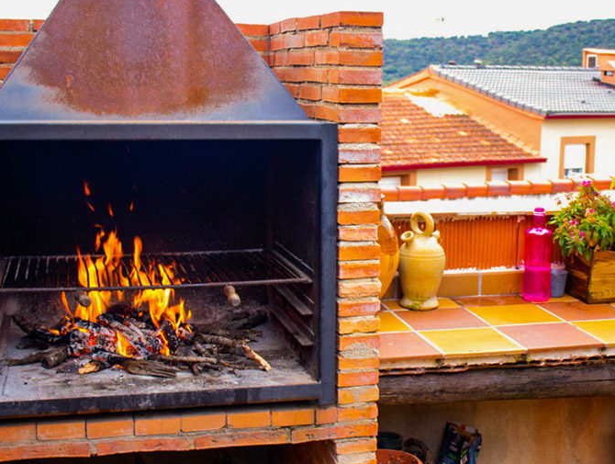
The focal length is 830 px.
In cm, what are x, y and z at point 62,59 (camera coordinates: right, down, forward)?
(-85, -60, 289)

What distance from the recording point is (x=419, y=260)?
4.08 metres

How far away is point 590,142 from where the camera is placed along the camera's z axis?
19.8 meters

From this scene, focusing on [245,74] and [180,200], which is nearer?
[245,74]

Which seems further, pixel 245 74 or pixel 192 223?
pixel 192 223

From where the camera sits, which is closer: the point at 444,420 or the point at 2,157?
the point at 2,157

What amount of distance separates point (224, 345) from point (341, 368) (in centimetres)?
55

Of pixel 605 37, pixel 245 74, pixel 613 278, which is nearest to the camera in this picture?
pixel 245 74

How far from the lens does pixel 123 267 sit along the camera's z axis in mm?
3550

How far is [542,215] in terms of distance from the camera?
432cm

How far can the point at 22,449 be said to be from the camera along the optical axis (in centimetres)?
281

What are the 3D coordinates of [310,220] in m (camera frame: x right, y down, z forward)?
(0.01, -0.04, 3.01)

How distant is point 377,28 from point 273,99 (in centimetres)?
46

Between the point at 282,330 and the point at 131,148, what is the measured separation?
1002 mm

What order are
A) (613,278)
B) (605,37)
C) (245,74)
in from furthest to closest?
(605,37), (613,278), (245,74)

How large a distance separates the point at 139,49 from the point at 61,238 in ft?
3.39

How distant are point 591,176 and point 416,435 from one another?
2.41 meters

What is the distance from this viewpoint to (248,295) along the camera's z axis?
3819mm

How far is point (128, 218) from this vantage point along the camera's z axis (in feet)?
11.9

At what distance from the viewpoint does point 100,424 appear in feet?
9.34

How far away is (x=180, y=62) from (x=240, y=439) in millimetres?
1372

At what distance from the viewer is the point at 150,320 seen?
3499 mm

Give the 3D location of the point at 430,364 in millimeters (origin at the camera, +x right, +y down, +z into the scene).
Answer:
(525, 562, 3484)
